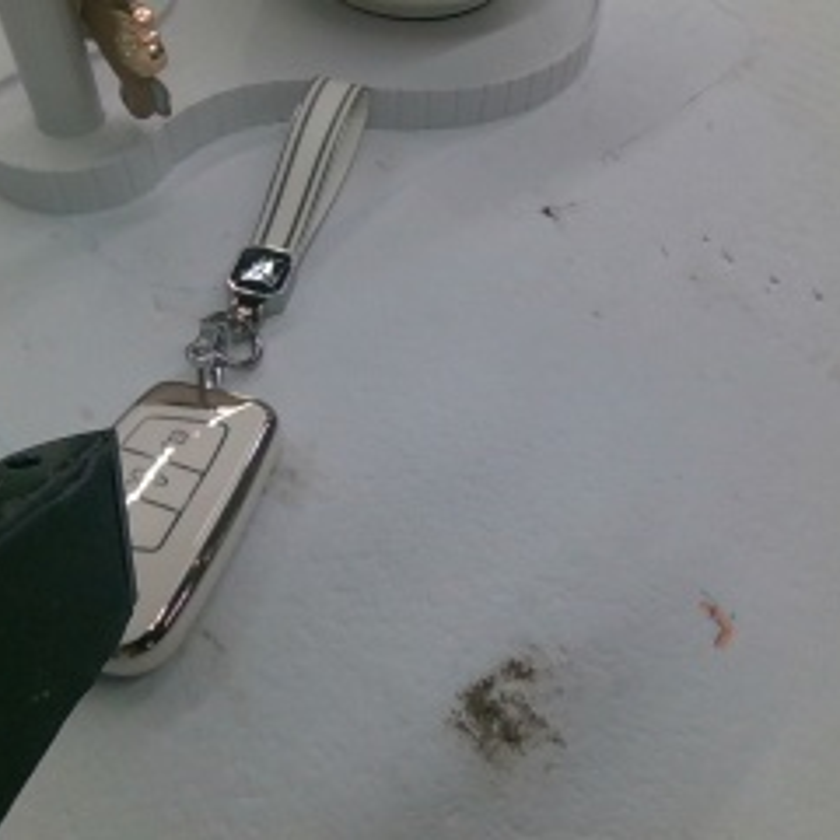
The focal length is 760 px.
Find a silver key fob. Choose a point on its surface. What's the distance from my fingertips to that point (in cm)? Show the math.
Where the fingertips would meet: pixel (481, 470), depth: about 11.4 cm
Silver key fob: pixel (197, 432), depth: about 17.5 cm
Ahead = object depth - fingertip depth = 17.5 - 11.4 = 6.1 cm
Right of the fingertips: about -6.0 cm
Down from the fingertips: about -0.5 cm
Straight-line distance = sqrt(ahead^2 + right^2 + down^2) = sqrt(6.1^2 + (-6.0)^2 + (-0.5)^2) = 8.6 cm
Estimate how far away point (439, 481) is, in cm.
19.2
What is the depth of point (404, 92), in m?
0.257
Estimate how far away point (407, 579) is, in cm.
17.7
